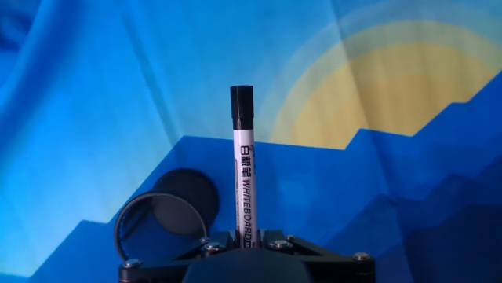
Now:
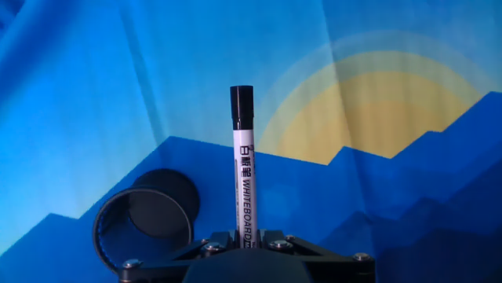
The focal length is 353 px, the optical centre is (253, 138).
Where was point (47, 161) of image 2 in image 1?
[72, 171]
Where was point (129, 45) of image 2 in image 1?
[132, 51]
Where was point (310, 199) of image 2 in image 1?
[330, 185]
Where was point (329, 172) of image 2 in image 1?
[347, 157]
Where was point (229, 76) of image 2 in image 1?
[234, 70]
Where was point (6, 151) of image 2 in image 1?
[34, 165]
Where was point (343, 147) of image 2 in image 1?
[360, 129]
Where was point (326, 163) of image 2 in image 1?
[343, 148]
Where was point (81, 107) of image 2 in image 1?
[96, 117]
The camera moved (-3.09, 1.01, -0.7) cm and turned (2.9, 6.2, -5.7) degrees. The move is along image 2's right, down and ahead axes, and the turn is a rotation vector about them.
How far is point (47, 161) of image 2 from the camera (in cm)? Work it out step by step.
Same point in image 1: (72, 171)
Lens distortion: small
Corrected for the turn = (72, 171) rotated by (-2.9, -6.2, 5.7) degrees = (16, 170)
Parallax in x = 16 - 47 = -31 px
Pixels from centre = 16 - 253 = -237 px
Depth = (focal length × move right - pixels from centre × move ahead) / parallax = (353 × (-3.09) - (-237) × (-0.7)) / (-31) = (-1090.77 - 165.9) / (-31) = -1256.67 / (-31) = 40.5 cm
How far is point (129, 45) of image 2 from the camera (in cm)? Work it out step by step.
Same point in image 1: (132, 51)
Lens distortion: small
Corrected for the turn = (132, 51) rotated by (-2.9, -6.2, 5.7) degrees = (98, 53)
Parallax in x = 98 - 129 = -31 px
Pixels from centre = 98 - 253 = -155 px
Depth = (focal length × move right - pixels from centre × move ahead) / parallax = (353 × (-3.09) - (-155) × (-0.7)) / (-31) = (-1090.77 - 108.5) / (-31) = -1199.27 / (-31) = 38.7 cm
